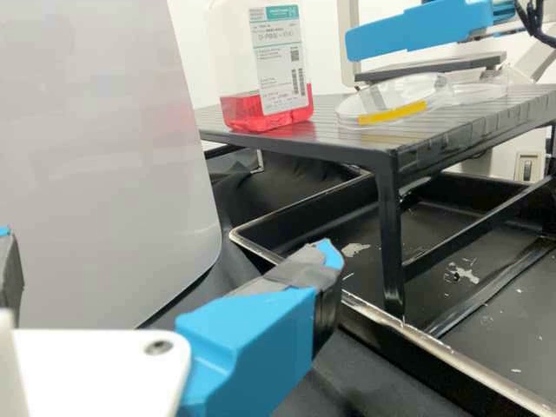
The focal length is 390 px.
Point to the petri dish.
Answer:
(400, 99)

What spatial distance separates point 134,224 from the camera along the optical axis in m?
0.337

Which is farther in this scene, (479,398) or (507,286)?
(507,286)

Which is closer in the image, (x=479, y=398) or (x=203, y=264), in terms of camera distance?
(x=479, y=398)

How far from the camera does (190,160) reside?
0.384 metres

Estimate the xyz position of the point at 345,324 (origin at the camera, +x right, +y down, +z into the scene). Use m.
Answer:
(0.053, 0.089, 0.301)

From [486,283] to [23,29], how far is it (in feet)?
1.305

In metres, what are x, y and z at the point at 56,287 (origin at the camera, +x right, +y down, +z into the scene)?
(-0.162, 0.057, 0.289)

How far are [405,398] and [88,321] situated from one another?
0.241 m

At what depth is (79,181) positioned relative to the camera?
295 mm

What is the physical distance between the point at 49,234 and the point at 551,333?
365 millimetres

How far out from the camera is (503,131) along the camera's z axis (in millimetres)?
280

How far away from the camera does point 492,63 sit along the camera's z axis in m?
0.491

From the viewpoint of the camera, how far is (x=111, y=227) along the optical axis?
0.319 metres

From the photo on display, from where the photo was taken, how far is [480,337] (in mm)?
286

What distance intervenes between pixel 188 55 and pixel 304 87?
0.702 meters

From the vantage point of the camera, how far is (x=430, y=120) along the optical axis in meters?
0.281

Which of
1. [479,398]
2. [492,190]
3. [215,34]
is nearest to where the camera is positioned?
[479,398]
